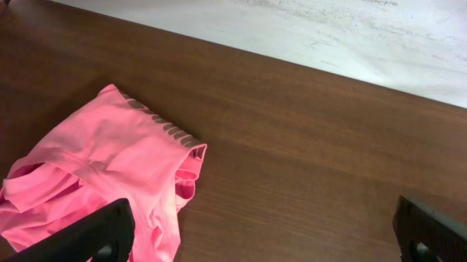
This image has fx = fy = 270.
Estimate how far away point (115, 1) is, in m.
0.386
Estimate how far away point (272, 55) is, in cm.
42.8
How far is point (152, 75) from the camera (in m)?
0.408
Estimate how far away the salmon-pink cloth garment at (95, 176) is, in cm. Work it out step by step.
Actual size ≈ 19.9 cm
Edge pixels: (25, 156), (186, 202)
Size in the image = √((186 − 25)² + (202 − 156)²) = 167 px
Depth = focal length × actual size / size in the image = 270 × 19.9 / 167 = 32.2 cm
